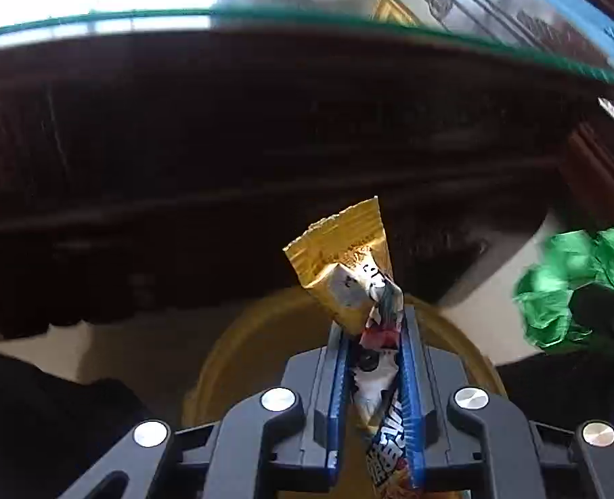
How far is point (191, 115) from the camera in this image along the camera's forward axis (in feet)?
0.69

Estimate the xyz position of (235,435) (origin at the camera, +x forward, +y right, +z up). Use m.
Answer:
(0.071, -0.014, -0.034)

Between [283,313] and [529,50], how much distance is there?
11.49 inches

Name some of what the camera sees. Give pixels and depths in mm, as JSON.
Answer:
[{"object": "yellow snack wrapper", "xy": [348, 270], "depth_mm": 105}, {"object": "round yellow bin", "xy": [244, 360], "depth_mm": 358}, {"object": "dark carved wooden table", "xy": [208, 143], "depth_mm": 234}]

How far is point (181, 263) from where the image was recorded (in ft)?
1.01

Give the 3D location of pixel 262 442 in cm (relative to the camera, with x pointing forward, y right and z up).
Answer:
(7.0, -0.9, -3.5)

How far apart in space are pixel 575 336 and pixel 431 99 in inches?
7.14

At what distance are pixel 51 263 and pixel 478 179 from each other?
37.6 centimetres

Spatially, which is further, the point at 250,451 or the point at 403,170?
the point at 403,170

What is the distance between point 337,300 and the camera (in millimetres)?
104

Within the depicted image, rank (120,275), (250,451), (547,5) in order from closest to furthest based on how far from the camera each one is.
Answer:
(250,451) < (120,275) < (547,5)

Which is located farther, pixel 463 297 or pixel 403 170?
pixel 463 297

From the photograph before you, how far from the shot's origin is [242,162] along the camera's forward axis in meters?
0.26

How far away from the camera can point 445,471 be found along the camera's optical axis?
0.06 meters

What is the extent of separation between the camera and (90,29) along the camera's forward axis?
0.454 ft

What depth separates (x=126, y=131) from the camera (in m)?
0.20

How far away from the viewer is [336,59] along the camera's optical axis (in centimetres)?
19.9

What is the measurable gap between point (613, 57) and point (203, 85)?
0.93 meters
